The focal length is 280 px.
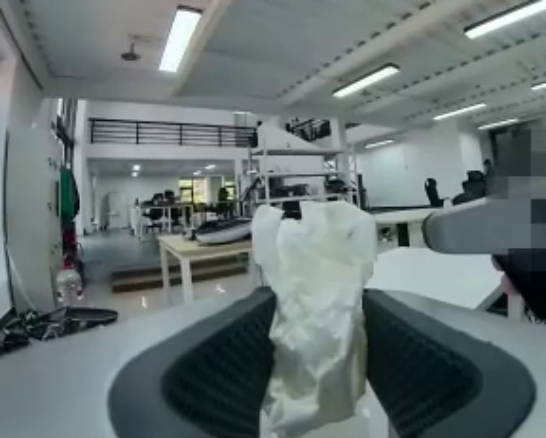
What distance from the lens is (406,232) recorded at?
2.887m

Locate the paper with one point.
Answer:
(317, 308)

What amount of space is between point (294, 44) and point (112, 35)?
2.083 metres

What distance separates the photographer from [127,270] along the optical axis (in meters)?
3.757

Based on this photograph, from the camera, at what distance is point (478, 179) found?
11.503ft

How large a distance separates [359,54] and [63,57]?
374.9 centimetres

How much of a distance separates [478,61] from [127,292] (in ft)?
19.029

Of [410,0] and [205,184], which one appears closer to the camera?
[410,0]

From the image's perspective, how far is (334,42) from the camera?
295.0cm

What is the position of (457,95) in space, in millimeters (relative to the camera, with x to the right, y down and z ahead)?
(3378, -2157, 4221)

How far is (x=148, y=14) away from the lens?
2227 millimetres

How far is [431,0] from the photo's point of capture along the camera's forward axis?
201.1cm

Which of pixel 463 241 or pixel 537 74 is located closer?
pixel 463 241

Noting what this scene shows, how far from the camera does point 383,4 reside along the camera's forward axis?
2141mm

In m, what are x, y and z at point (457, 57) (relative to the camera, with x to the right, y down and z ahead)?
(2.688, -2.274, 3.185)

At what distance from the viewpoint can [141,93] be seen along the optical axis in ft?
12.347

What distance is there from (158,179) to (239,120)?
2.174 metres

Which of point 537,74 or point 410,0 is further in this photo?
point 537,74
